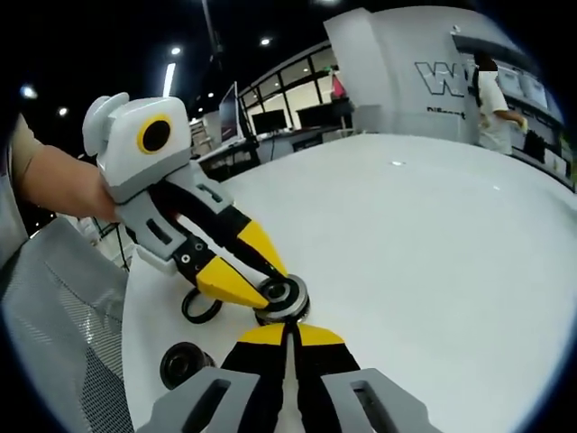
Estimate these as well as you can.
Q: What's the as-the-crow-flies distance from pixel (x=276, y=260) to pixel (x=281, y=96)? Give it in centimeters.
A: 426.9 centimetres
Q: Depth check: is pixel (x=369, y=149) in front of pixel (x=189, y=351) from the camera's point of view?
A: no
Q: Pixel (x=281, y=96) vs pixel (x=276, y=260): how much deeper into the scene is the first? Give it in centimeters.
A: 320.0 centimetres
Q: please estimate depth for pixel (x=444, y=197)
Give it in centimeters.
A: 21.6 centimetres
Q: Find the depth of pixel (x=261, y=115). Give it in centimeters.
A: 218.3 centimetres
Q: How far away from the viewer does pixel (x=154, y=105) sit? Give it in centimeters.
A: 7.7 centimetres
